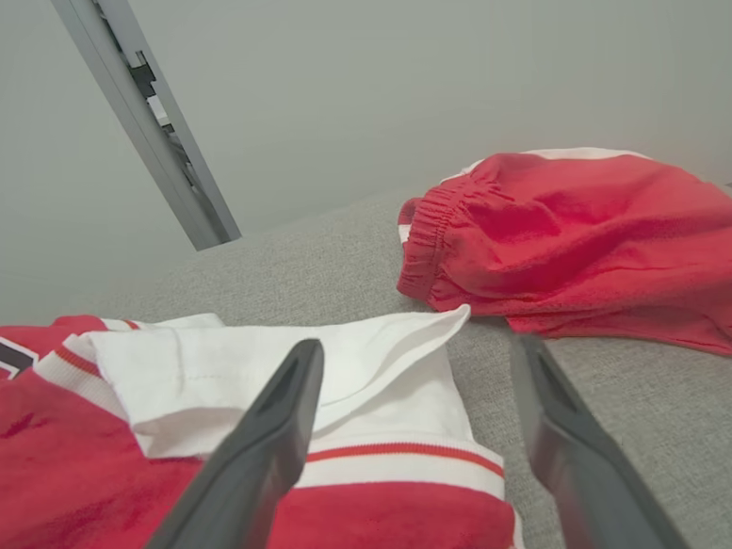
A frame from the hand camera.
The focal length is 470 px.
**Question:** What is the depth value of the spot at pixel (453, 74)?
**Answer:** roughly 63 cm

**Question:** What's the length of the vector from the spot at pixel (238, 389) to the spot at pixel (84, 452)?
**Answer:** roughly 5 cm

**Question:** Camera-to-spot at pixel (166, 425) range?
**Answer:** roughly 14 cm

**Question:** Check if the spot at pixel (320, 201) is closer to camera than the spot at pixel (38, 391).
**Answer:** no

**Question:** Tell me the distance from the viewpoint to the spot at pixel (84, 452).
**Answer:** roughly 15 cm

